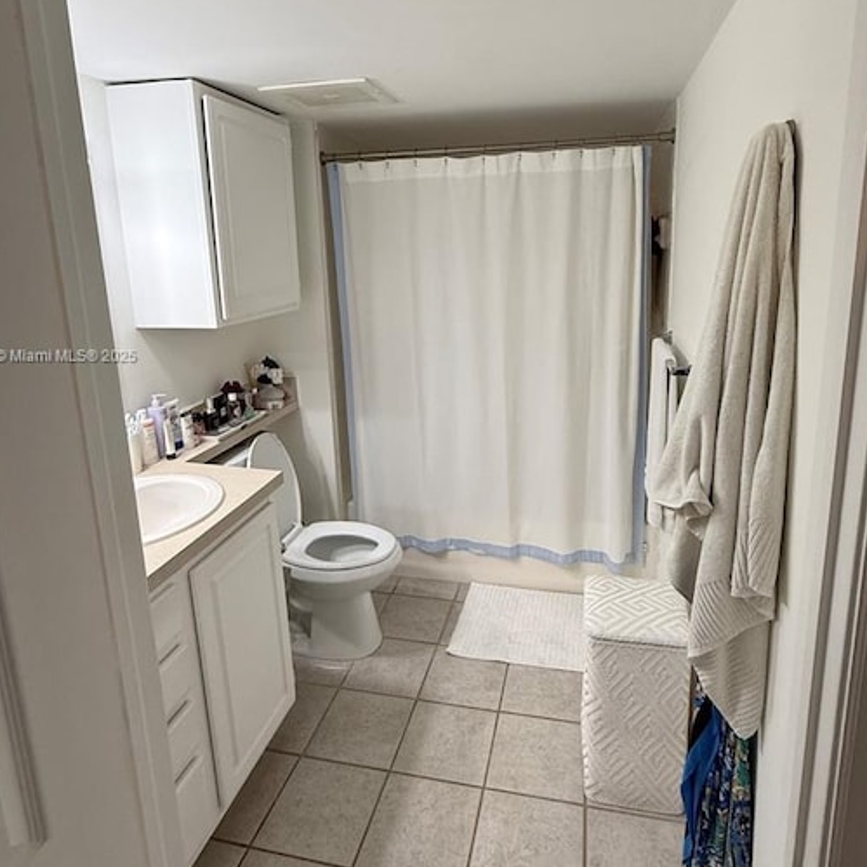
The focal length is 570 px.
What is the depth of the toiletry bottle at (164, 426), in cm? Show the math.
Edges: (160, 394), (164, 459)
True size ≈ 22.0 cm
Apparent size = √((164 − 160)² + (459 − 394)²) = 65 px
Distance = focal length × true size / apparent size = 570 × 22.0 / 65 = 192.9 cm
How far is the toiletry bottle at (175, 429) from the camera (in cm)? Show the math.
Edges: (169, 402), (176, 453)
True size ≈ 18.3 cm
Apparent size = √((176 − 169)² + (453 − 402)²) = 51 px
Distance = focal length × true size / apparent size = 570 × 18.3 / 51 = 204.5 cm
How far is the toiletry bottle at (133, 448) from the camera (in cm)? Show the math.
Edges: (130, 414), (137, 475)
True size ≈ 19.9 cm
Apparent size = √((137 − 130)² + (475 − 414)²) = 61 px
Distance = focal length × true size / apparent size = 570 × 19.9 / 61 = 186.0 cm
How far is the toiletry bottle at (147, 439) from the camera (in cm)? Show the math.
Edges: (141, 409), (147, 467)
True size ≈ 19.5 cm
Apparent size = √((147 − 141)² + (467 − 409)²) = 58 px
Distance = focal length × true size / apparent size = 570 × 19.5 / 58 = 191.6 cm
